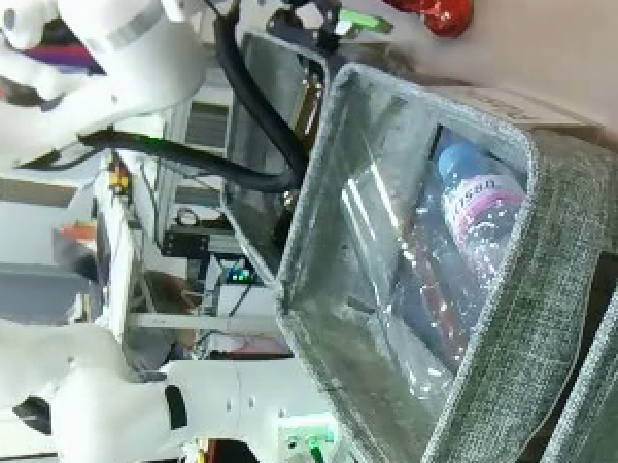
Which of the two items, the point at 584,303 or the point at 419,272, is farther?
the point at 419,272

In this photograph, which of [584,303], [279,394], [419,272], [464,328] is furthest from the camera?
[279,394]

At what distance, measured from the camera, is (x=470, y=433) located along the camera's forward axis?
37.9 cm

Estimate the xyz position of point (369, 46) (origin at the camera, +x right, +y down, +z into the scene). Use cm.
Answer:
(5.7, -18.0, 70.9)

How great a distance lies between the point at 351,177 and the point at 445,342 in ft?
0.540

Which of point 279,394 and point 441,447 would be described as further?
point 279,394

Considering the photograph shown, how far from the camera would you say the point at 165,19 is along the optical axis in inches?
25.82

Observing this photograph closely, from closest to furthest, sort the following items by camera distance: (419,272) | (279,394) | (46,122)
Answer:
(419,272), (46,122), (279,394)

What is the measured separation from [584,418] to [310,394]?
739 millimetres

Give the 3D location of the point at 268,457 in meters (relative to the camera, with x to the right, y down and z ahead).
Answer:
(-0.060, 0.322, 1.032)

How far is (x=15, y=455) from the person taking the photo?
11.909ft

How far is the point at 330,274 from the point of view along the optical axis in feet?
2.125

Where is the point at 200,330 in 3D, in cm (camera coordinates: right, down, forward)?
(-39.2, 35.2, 266.3)

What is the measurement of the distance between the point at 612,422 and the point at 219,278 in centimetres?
246.3

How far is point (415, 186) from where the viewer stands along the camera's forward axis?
61.0cm

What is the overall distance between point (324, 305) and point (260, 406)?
39.9 cm

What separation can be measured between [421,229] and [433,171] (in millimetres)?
48

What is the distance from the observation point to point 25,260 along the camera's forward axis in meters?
5.306

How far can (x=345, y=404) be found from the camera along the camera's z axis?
509 millimetres

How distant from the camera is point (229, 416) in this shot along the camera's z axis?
3.249 ft

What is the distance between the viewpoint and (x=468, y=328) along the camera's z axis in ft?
1.728

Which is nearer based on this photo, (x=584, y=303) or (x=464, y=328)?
(x=584, y=303)

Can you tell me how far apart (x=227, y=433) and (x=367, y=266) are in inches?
18.03
